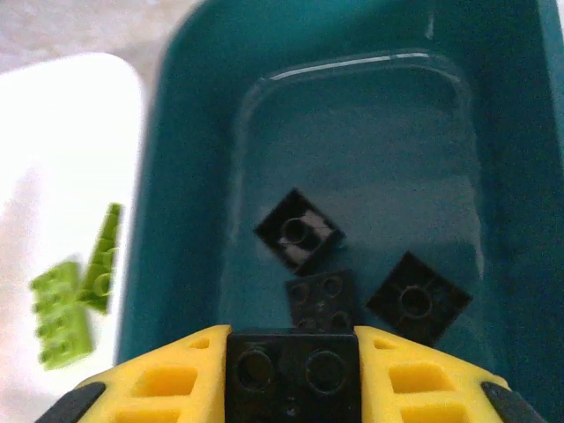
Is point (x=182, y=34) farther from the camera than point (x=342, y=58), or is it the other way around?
point (x=342, y=58)
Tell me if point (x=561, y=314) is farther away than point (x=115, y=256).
nope
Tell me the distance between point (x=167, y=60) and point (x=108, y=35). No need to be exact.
7 inches
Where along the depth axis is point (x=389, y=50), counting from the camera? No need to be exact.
8 inches
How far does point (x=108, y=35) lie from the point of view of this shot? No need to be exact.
11 inches
